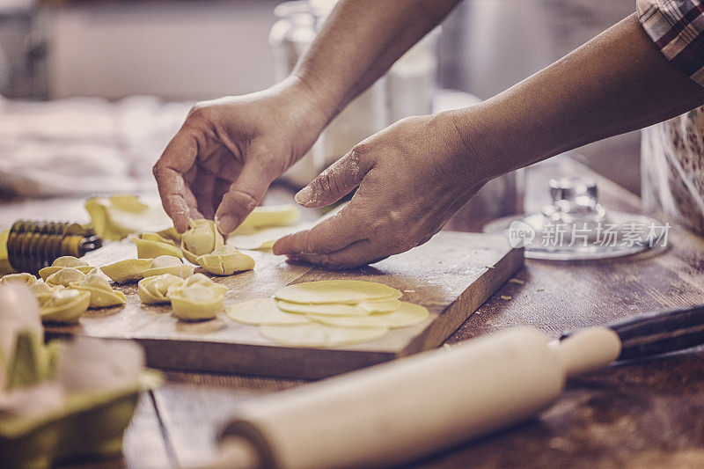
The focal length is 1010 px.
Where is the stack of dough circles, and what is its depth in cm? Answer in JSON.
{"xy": [329, 313], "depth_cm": 62.4}
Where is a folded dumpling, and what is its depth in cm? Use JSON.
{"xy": [225, 260], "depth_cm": 73.7}
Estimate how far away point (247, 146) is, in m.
0.820
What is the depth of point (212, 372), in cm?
59.5
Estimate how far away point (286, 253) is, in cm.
76.5
